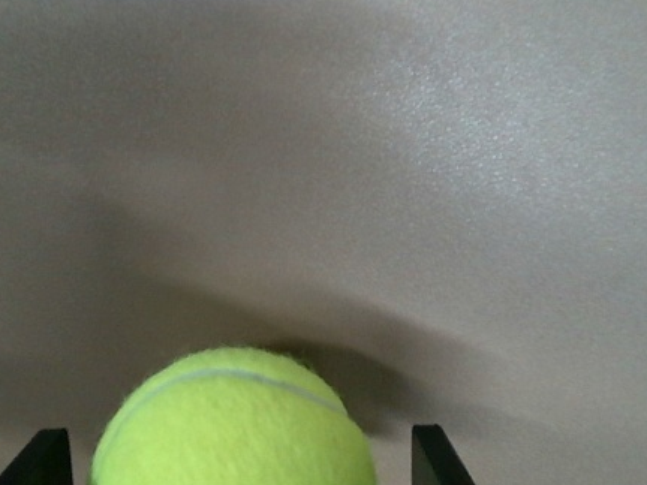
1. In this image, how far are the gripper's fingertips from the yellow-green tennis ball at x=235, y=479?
5.3 cm
